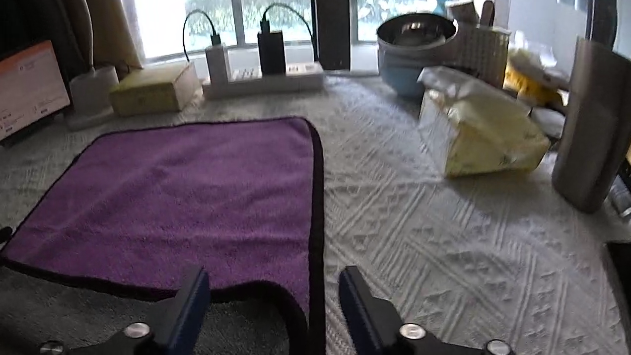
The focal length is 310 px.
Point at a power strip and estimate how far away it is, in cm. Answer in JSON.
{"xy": [306, 76], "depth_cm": 44.1}
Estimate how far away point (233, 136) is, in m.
0.335
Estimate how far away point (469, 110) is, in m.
0.229
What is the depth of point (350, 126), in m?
0.339
